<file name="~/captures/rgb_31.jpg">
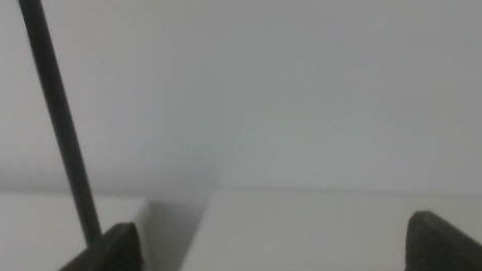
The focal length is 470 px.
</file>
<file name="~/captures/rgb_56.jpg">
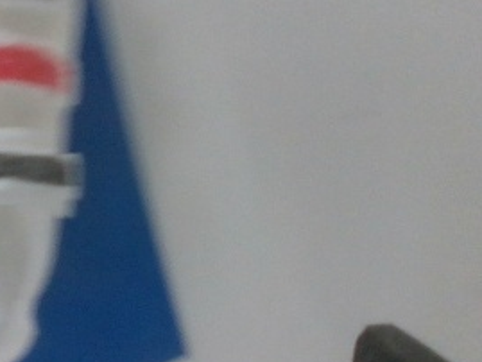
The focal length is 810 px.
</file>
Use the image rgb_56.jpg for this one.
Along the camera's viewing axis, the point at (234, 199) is 28 centimeters out.
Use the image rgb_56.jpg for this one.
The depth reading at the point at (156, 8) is 25 centimeters.
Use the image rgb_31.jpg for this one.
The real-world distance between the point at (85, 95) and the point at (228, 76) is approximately 22 centimeters.
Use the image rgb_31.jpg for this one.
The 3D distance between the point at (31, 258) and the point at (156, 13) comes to 36 centimeters.
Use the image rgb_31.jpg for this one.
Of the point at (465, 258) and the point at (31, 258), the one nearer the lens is the point at (465, 258).
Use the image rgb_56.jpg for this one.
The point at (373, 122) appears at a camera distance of 30 centimeters.
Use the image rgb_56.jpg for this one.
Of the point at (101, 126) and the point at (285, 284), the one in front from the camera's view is the point at (101, 126).
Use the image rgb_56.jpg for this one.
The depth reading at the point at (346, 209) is 31 centimeters.
